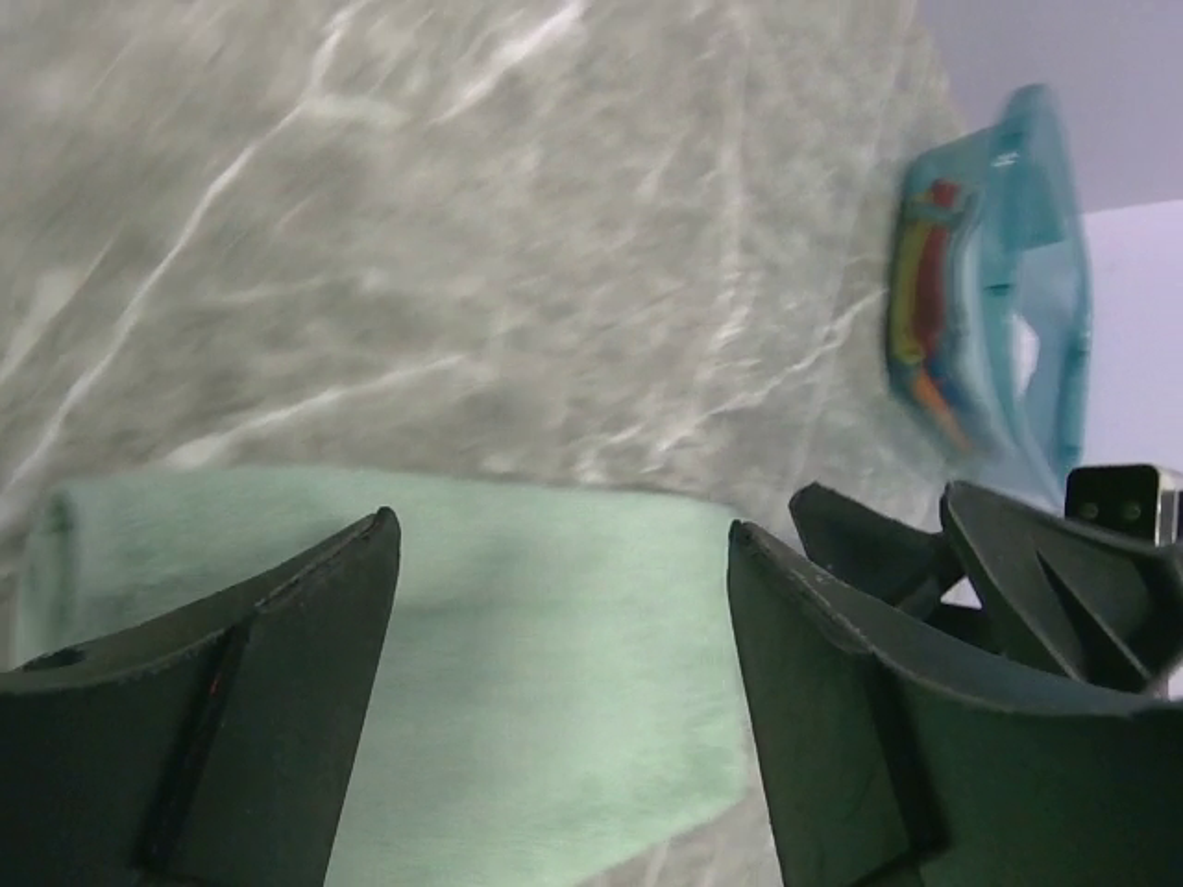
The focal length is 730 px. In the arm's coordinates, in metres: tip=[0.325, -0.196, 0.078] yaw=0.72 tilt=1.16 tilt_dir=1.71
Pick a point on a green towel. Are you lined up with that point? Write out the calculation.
Green towel: pixel (557, 721)
Where the gripper would land if lowered vertically: (360, 511)
Error right in the image ~ 0.077 m
Error up in the image ~ -0.078 m
Image right, in the arm's axes = (cos(yaw), sin(yaw)) = (cos(0.72), sin(0.72)) = (0.752, 0.659)
Image up, in the arm's axes = (-sin(yaw), cos(yaw)) = (-0.659, 0.752)
Move = error right * image right + error up * image up = 0.077 * (0.752, 0.659) + (-0.078) * (-0.659, 0.752) = (0.109, -0.008) m
Goal = tip + move = (0.325, -0.196) + (0.109, -0.008) = (0.434, -0.204) m
Length of the move = sqrt(0.109**2 + (-0.008)**2) = 0.109 m
Lined up (within 0.02 m)? 0.109 >= 0.02, so no
